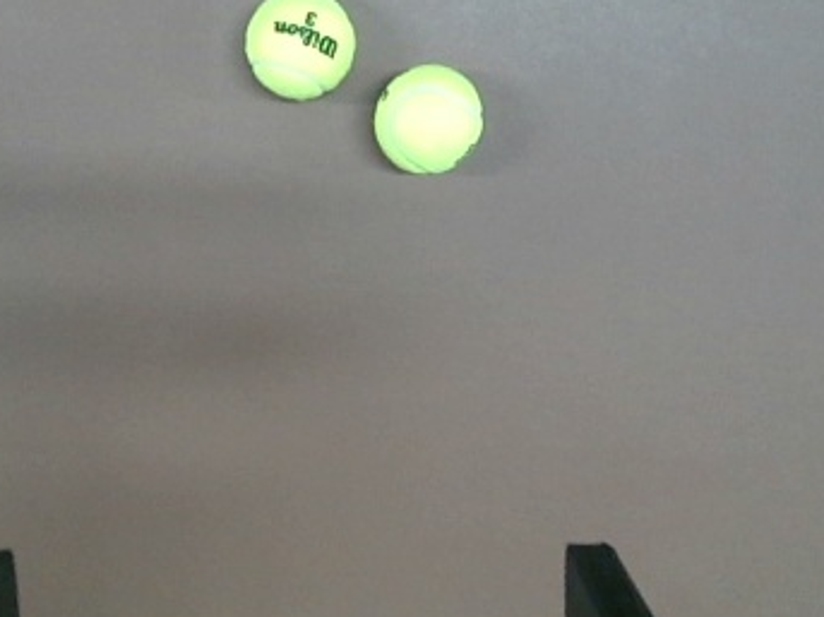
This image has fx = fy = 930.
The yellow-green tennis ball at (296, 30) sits 42.9 centimeters from the gripper's fingertips.
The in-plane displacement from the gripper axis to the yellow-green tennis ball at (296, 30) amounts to 2.0 centimeters left and 12.9 centimeters up.
